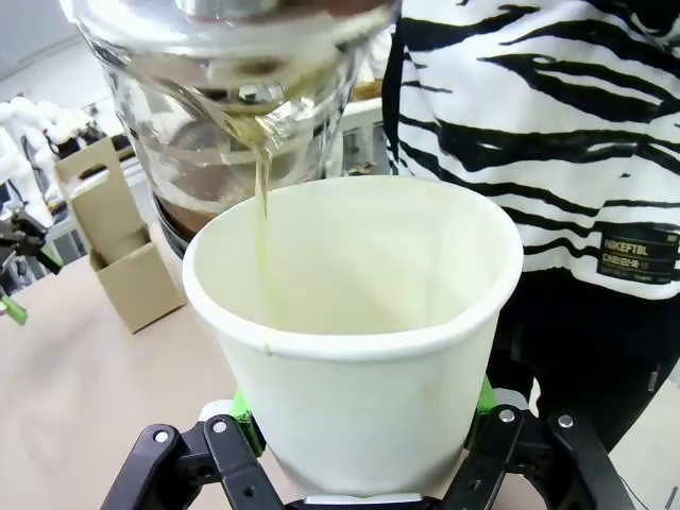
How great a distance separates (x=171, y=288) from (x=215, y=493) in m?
0.276

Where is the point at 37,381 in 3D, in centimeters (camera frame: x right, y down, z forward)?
(-38.7, 15.1, 36.9)

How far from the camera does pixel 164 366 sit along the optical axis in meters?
0.367

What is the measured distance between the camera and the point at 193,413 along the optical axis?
306 mm

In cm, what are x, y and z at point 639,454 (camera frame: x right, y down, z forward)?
(88.3, 56.1, 78.8)

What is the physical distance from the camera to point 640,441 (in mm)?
819

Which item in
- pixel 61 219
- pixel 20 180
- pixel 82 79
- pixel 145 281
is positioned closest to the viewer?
pixel 145 281

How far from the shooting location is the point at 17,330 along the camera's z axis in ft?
1.613

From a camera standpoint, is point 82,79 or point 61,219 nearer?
point 61,219

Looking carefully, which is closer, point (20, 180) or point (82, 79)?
point (20, 180)

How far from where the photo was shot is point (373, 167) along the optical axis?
357.5cm

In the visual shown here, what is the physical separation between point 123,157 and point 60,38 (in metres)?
4.144

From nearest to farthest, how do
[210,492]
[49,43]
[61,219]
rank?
[210,492] → [61,219] → [49,43]

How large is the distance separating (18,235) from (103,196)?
0.412 feet

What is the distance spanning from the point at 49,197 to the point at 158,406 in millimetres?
2698

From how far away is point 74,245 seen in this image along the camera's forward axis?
2.192 m

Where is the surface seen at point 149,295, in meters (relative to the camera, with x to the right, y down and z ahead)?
(-0.231, 0.039, 0.429)

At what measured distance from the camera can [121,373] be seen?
0.365 metres

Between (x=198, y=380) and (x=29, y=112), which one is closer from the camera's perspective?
(x=198, y=380)

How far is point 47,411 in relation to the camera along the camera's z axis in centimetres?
32.3

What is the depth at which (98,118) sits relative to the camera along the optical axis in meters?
4.520

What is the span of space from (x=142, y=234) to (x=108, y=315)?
127mm

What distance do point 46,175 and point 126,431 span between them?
2696 millimetres
